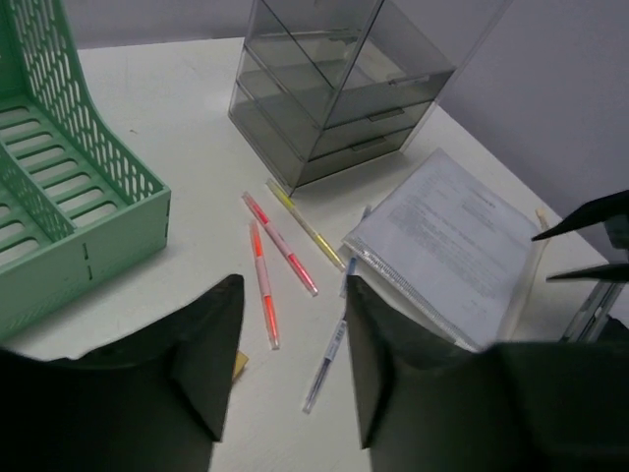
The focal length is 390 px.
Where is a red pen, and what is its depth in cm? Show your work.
Position in the image: (254, 206)
Endpoints: (244, 192), (316, 294)
Apparent span = sqrt((316 - 244)^2 + (294 - 192)^2) = 125 px
Actual span: about 15.5 cm
Depth = focal length * actual span / apparent span = 390 * 15.5 / 125 = 48.4 cm
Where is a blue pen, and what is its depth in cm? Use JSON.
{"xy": [330, 353], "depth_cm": 39.9}
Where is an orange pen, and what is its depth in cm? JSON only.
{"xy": [257, 243], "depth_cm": 44.1}
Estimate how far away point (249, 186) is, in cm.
49.2
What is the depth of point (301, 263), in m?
0.447
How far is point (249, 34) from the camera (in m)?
0.460
